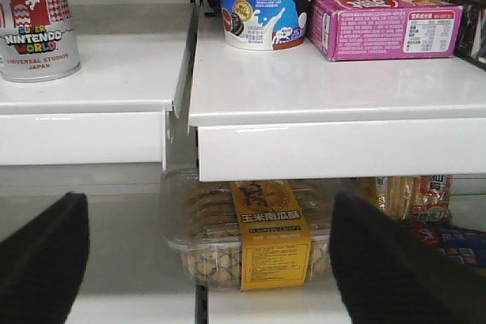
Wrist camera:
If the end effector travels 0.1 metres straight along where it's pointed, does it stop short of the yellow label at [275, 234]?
yep
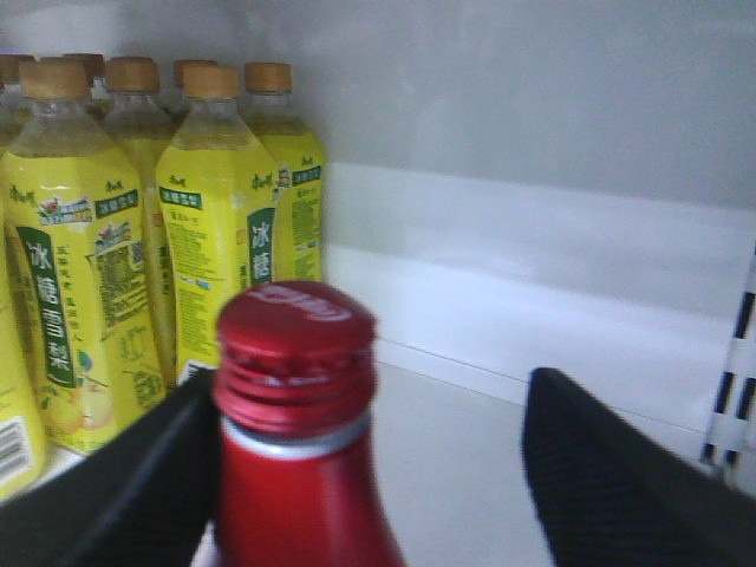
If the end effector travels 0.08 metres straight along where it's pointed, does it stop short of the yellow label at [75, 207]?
yep
